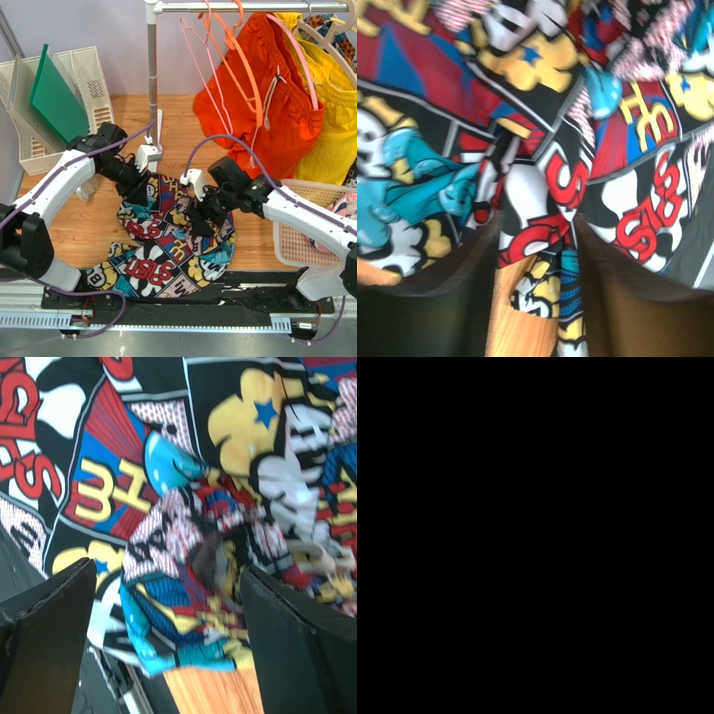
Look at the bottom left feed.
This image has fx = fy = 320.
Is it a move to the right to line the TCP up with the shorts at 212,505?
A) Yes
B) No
A
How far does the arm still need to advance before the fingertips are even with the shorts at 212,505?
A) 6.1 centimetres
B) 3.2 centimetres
A
